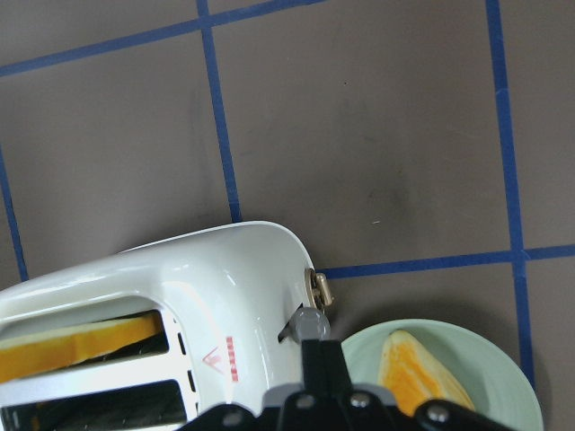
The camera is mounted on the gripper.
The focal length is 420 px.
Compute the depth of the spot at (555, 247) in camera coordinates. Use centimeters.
34.3cm

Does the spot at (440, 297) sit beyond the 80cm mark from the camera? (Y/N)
N

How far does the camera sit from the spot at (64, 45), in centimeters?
39.7cm

